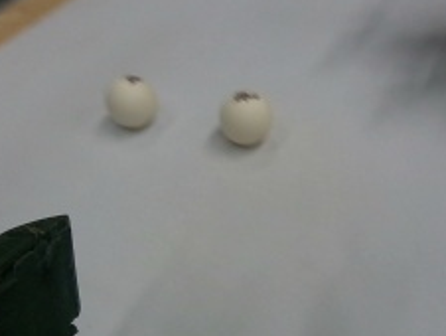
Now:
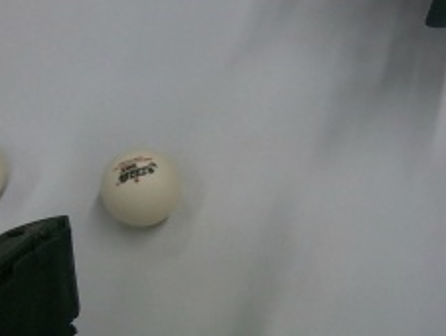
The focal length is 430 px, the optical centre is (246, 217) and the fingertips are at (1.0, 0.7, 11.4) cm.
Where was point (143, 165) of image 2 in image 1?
[251, 94]
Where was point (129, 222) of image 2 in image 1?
[235, 134]
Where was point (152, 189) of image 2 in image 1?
[256, 112]
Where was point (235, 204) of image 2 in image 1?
[309, 145]
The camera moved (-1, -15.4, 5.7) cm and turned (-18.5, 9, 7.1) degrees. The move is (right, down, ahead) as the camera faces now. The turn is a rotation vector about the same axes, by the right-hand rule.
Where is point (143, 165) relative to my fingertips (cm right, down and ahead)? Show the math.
Same point in image 1: (251, 94)
Lens distortion: small
Without the rotation = (251, 94) rotated by (18.5, -9, -7.1) degrees = (150, -76)
Parallax in y = -76 − 165 = -241 px
Pixels from centre = -76 − 217 = -293 px
Depth = (focal length × move down − pixels from centre × move ahead) / parallax = (430 × (-15.4) − (-293) × 5.7) / (-241) = (-6622 − (-1670.1)) / (-241) = -4951.9 / (-241) = 20.5 cm
Right of the camera = (x − centre x) × depth / focal length = (143 − 246) × 20.5 / 430 = -4.9 cm
Down from the camera = (y − centre y) × depth / focal length = (165 − 217) × 20.5 / 430 = -2.5 cm
Offset = (right, down, depth) − fingertips = (-4.9, -2.5, 20.5) − (1.0, 0.7, 11.4) = (-5.9, -3.2, 9.1) cm
Would the fingertips close on that exact spot? no
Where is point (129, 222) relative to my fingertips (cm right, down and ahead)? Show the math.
Same point in image 1: (235, 134)
Lens distortion: small
Without the rotation = (235, 134) rotated by (18.5, -9, -7.1) degrees = (139, -22)
Parallax in y = -22 − 222 = -244 px
Pixels from centre = -22 − 217 = -239 px
Depth = (focal length × move down − pixels from centre × move ahead) / parallax = (430 × (-15.4) − (-239) × 5.7) / (-244) = (-6622 − (-1362.3)) / (-244) = -5259.7 / (-244) = 21.6 cm
Right of the camera = (x − centre x) × depth / focal length = (129 − 246) × 21.6 / 430 = -5.9 cm
Down from the camera = (y − centre y) × depth / focal length = (222 − 217) × 21.6 / 430 = 0.3 cm
Offset = (right, down, depth) − fingertips = (-5.9, 0.3, 21.6) − (1.0, 0.7, 11.4) = (-6.9, -0.4, 10.2) cm
Would the fingertips close on that exact spot? no
